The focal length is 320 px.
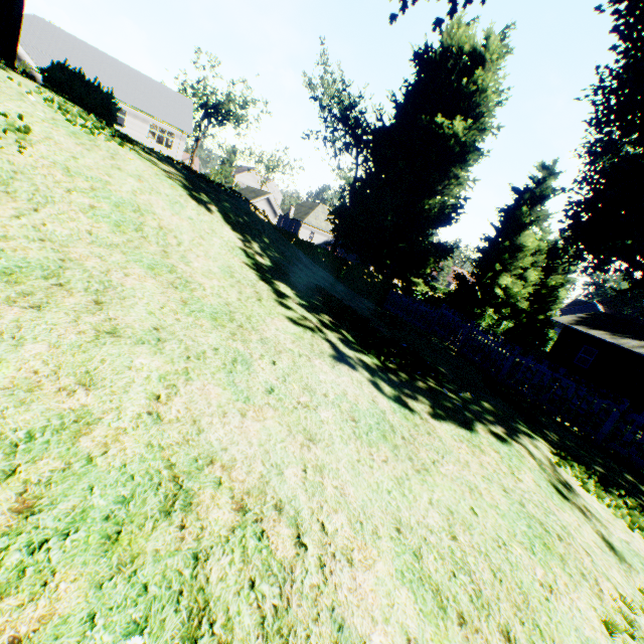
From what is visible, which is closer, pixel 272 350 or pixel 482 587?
pixel 482 587

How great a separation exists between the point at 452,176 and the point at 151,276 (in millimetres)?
31219

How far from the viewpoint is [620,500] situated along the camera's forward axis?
178 inches

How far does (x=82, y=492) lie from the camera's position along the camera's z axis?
51.2 inches

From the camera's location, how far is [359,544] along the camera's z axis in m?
1.70

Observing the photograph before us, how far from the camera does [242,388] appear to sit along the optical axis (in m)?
2.39

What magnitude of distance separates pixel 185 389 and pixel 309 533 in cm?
113

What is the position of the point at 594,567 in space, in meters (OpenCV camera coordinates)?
(2.13, 1.92, 2.52)

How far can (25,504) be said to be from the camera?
118cm

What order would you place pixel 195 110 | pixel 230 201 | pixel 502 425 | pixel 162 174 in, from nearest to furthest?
pixel 502 425 < pixel 162 174 < pixel 230 201 < pixel 195 110

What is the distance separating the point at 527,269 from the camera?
33750 mm

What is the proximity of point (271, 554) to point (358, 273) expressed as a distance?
24204mm

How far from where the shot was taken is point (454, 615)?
1.61 m

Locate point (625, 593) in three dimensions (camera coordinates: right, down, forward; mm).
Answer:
(2319, 2073, 2461)

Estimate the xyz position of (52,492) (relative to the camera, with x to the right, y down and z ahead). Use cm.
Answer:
(-105, 66, 125)

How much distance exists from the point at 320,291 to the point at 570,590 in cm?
515

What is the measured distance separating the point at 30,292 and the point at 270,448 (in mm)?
1885

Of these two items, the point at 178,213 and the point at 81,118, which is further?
the point at 81,118

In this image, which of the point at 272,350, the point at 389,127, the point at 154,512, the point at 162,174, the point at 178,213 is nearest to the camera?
the point at 154,512

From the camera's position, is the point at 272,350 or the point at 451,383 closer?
the point at 272,350

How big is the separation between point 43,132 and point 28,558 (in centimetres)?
553

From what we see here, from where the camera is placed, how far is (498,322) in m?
30.3

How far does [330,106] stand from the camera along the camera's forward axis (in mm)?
29672
